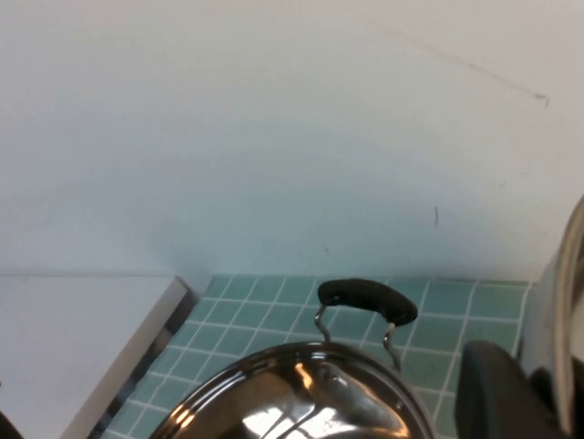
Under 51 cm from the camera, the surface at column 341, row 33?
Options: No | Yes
Yes
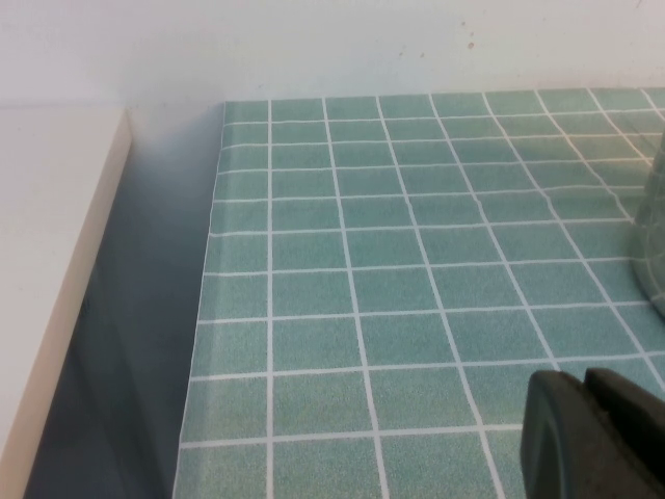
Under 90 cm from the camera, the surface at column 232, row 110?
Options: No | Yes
Yes
